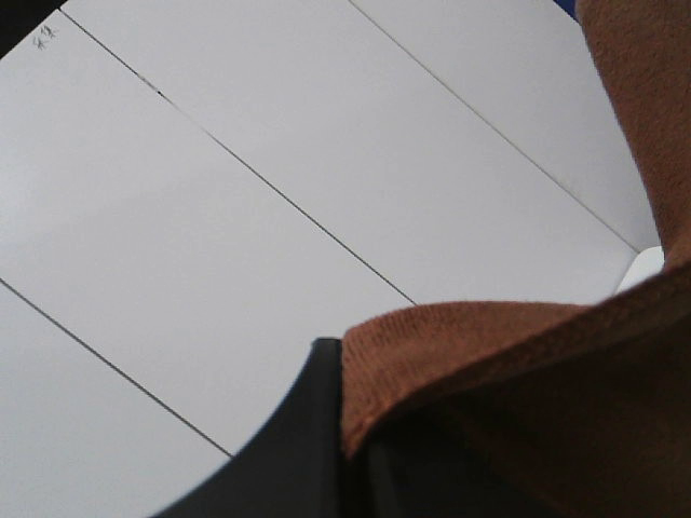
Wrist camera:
Prompt: From where this photo was taken, how far away is the point at column 63, row 342, in centimeters? Reply in plain English.
Response: The point at column 63, row 342 appears at a camera distance of 76.4 cm.

Prompt: What distance is there between the point at column 261, row 473 and the point at column 556, row 104, in centimeters? Reply in plain English.
Response: The 3D distance between the point at column 261, row 473 and the point at column 556, row 104 comes to 108.0 cm.

Prompt: What's the distance from my viewpoint to the point at column 387, row 227, in centimeters? Reply in plain English.
Response: The distance from the camera to the point at column 387, row 227 is 92.4 cm.

Prompt: How far off is the point at column 261, row 473 from whoever took this picture, in centimeters? Reply in plain English.
Response: Seen from the camera, the point at column 261, row 473 lies at a depth of 6.8 cm.

Prompt: Estimate depth: the point at column 556, row 104. Use centimeters. Reply in plain English.
Response: In camera coordinates, the point at column 556, row 104 has a depth of 102.4 cm.

Prompt: What is the distance between the camera and the point at column 117, row 319, in centimeters? Reply in plain English.
Response: Seen from the camera, the point at column 117, row 319 lies at a depth of 79.1 cm.

Prompt: What depth does the camera see the point at column 307, row 461 at, in centimeters? Reply in plain English.
Response: In camera coordinates, the point at column 307, row 461 has a depth of 7.1 cm.

Prompt: the depth at the point at column 229, row 259, in centimeters? Reply in plain English.
Response: The point at column 229, row 259 has a depth from the camera of 85.3 cm.

